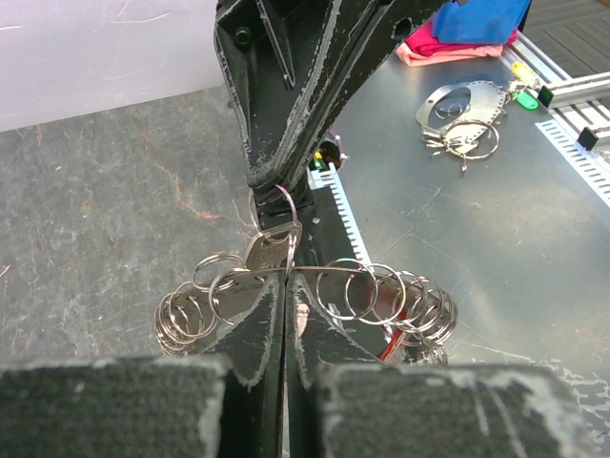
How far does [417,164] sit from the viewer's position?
64.1cm

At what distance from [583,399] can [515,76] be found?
56.6 centimetres

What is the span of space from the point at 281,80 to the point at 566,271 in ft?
1.641

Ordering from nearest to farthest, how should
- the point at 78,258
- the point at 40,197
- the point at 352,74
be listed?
the point at 352,74 → the point at 78,258 → the point at 40,197

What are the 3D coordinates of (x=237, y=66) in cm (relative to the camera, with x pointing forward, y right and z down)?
(16.2, -2.7, -6.4)

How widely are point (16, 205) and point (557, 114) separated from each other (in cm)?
90.1

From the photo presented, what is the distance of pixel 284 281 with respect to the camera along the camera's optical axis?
14.1cm

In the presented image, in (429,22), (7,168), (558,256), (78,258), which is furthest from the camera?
(429,22)

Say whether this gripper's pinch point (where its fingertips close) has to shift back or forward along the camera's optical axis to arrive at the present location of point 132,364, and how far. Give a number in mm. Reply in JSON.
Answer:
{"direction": "back", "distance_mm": 115}

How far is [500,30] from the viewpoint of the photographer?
77.7 centimetres

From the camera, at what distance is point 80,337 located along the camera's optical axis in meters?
0.503

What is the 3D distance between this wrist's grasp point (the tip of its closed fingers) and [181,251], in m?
0.455

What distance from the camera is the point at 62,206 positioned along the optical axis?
64.4cm

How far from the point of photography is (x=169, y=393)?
3.2cm

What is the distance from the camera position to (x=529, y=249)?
53.5cm

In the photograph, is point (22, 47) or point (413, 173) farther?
point (22, 47)

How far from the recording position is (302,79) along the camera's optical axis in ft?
0.470

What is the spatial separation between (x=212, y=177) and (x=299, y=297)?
56.9cm

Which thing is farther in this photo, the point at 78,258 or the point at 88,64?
the point at 88,64

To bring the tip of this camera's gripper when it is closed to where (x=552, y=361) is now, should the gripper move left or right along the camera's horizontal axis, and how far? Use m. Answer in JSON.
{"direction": "right", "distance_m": 0.272}

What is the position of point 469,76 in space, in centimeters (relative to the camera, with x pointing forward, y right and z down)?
(76.8, 30.3, -28.1)

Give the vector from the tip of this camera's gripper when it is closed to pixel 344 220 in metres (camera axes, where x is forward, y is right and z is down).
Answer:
(0.435, 0.062, -0.030)

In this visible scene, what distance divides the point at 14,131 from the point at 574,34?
8.817ft

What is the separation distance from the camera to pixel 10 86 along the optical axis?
0.761 m

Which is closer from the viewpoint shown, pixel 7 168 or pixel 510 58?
pixel 7 168

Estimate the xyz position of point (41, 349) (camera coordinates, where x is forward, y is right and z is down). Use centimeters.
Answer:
(49.5, -32.7, 15.0)

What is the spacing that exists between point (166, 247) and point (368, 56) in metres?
0.492
